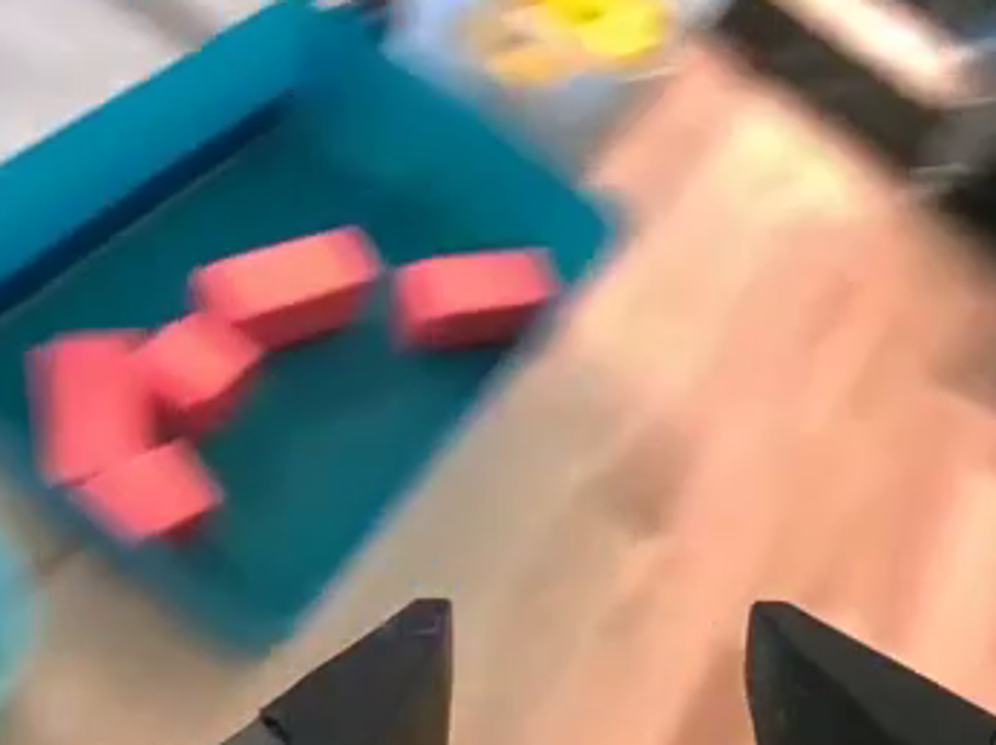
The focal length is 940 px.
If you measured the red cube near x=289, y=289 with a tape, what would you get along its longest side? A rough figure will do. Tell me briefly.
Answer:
At full length, the red cube near x=289, y=289 measures close to 3 inches.
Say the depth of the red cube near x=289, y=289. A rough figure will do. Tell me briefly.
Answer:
From the lens, the red cube near x=289, y=289 is about 15 inches away.
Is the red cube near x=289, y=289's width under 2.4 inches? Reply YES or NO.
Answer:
YES
